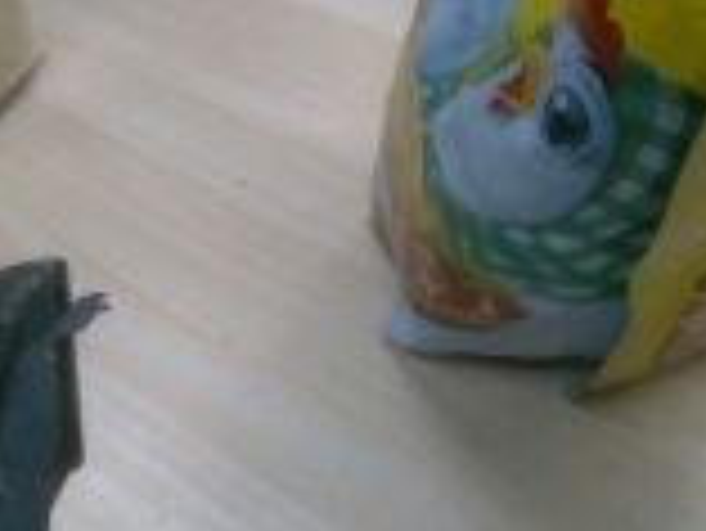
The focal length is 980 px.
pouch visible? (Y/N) Y
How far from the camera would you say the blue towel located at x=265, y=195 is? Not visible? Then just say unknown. unknown
